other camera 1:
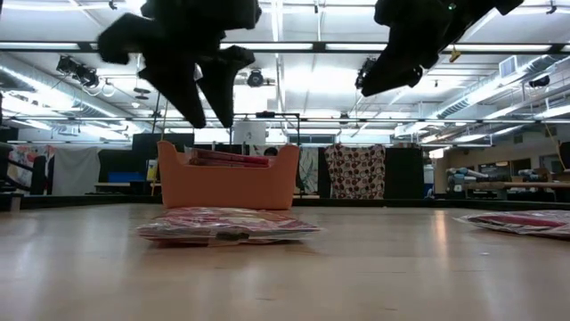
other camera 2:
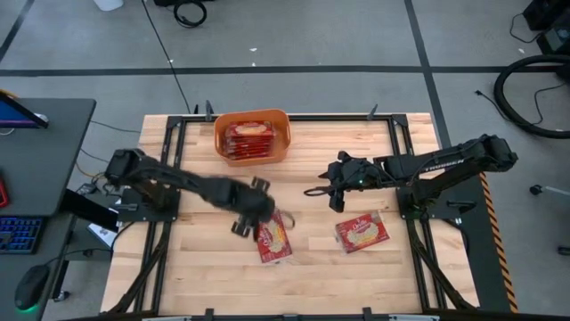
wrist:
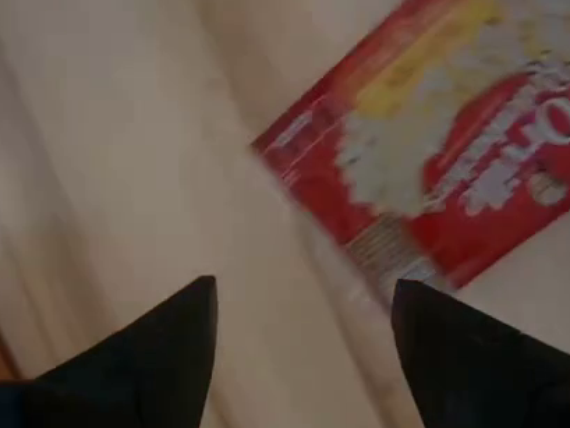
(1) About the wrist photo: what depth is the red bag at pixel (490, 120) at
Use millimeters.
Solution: Maybe 182 mm.
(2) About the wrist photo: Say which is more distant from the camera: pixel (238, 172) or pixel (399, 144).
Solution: Pixel (238, 172) sits farther back.
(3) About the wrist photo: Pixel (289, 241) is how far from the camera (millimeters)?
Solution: 218 mm.
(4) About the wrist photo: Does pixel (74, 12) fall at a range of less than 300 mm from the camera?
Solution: yes
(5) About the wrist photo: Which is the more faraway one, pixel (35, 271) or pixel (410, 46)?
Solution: That would be pixel (35, 271).
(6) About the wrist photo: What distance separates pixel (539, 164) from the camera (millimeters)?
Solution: Estimated at 180 mm.
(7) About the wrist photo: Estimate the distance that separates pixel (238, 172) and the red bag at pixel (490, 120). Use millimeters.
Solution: ~113 mm
